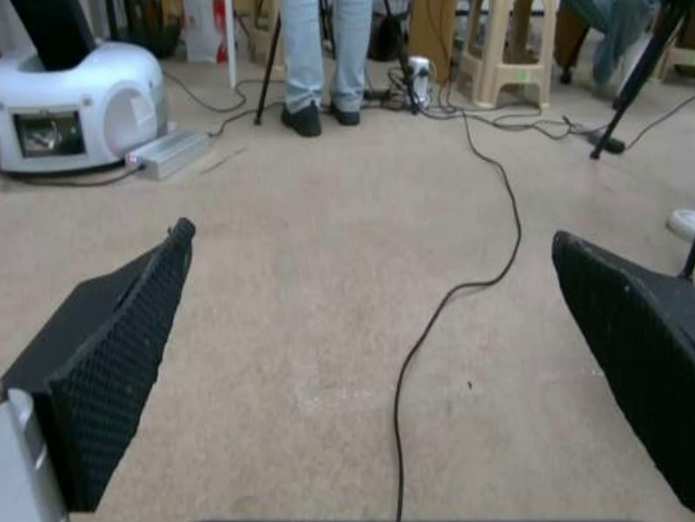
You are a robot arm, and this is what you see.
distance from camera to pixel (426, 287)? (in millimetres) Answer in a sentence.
From the lens, pixel (426, 287) is about 874 millimetres away.
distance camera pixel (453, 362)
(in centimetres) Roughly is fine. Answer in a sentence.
Pixel (453, 362) sits 72 centimetres from the camera.
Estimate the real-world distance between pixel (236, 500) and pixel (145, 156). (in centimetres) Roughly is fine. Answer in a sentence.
A straight line from pixel (236, 500) to pixel (145, 156) would be 93 centimetres long.
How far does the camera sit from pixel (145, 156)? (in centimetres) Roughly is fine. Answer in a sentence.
Relative to the camera, pixel (145, 156) sits at a depth of 121 centimetres.
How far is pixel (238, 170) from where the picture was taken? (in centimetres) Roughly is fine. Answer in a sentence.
Pixel (238, 170) sits 128 centimetres from the camera.
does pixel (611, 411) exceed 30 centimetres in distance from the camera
yes
